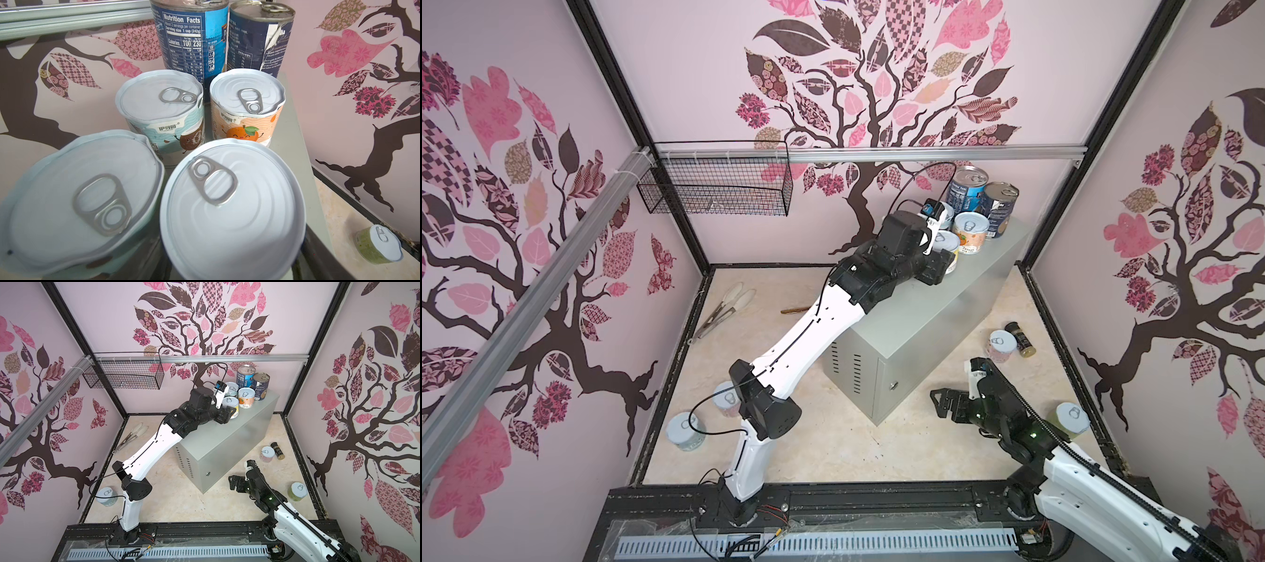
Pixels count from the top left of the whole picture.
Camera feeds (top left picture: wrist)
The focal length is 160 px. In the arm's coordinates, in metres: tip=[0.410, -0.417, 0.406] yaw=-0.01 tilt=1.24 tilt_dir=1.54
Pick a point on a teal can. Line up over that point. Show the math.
Teal can: at (80, 202)
Spot straight below the gripper: (227, 226)
Error right in the image ≈ -0.076 m
Error up in the image ≈ 0.004 m
Image right, in the arm's axes = (cos(yaw), sin(yaw)) = (cos(-0.01), sin(-0.01)) = (1.000, -0.010)
Image up, in the arm's axes = (-sin(yaw), cos(yaw)) = (0.010, 1.000)
Move = error right × image right + error up × image up = -0.076 × (1.000, -0.010) + 0.004 × (0.010, 1.000) = (-0.076, 0.005) m
Target = tip + move = (0.410, -0.417) + (-0.076, 0.005) = (0.334, -0.412) m
Length of the move = √((-0.076)² + 0.005²) = 0.076 m
Lined up already (within 0.02 m)? 0.076 ≥ 0.02, so no
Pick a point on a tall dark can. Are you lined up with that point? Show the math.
Tall dark can: at (259, 36)
Spot straight below the gripper: (227, 226)
Error right in the image ≈ 0.031 m
Error up in the image ≈ 0.153 m
Image right, in the arm's axes = (cos(yaw), sin(yaw)) = (cos(-0.01), sin(-0.01)) = (1.000, -0.010)
Image up, in the arm's axes = (-sin(yaw), cos(yaw)) = (0.010, 1.000)
Move = error right × image right + error up × image up = 0.031 × (1.000, -0.010) + 0.153 × (0.010, 1.000) = (0.033, 0.153) m
Target = tip + move = (0.410, -0.417) + (0.033, 0.153) = (0.443, -0.264) m
Length of the move = √(0.033² + 0.153²) = 0.157 m
Lined up (within 0.02 m)? 0.157 ≥ 0.02, so no
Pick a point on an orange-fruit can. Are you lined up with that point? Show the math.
Orange-fruit can: at (247, 108)
Spot straight below the gripper: (227, 226)
Error right in the image ≈ 0.017 m
Error up in the image ≈ 0.084 m
Image right, in the arm's axes = (cos(yaw), sin(yaw)) = (cos(-0.01), sin(-0.01)) = (1.000, -0.010)
Image up, in the arm's axes = (-sin(yaw), cos(yaw)) = (0.010, 1.000)
Move = error right × image right + error up × image up = 0.017 × (1.000, -0.010) + 0.084 × (0.010, 1.000) = (0.018, 0.084) m
Target = tip + move = (0.410, -0.417) + (0.018, 0.084) = (0.428, -0.333) m
Length of the move = √(0.018² + 0.084²) = 0.086 m
Lined up (within 0.02 m)? 0.086 ≥ 0.02, so no
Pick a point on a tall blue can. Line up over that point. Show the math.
Tall blue can: at (190, 36)
Spot straight below the gripper: (227, 226)
Error right in the image ≈ -0.040 m
Error up in the image ≈ 0.151 m
Image right, in the arm's axes = (cos(yaw), sin(yaw)) = (cos(-0.01), sin(-0.01)) = (1.000, -0.010)
Image up, in the arm's axes = (-sin(yaw), cos(yaw)) = (0.010, 1.000)
Move = error right × image right + error up × image up = -0.040 × (1.000, -0.010) + 0.151 × (0.010, 1.000) = (-0.038, 0.151) m
Target = tip + move = (0.410, -0.417) + (-0.038, 0.151) = (0.372, -0.266) m
Length of the move = √((-0.038)² + 0.151²) = 0.156 m
Lined up already (within 0.02 m)? 0.156 ≥ 0.02, so no
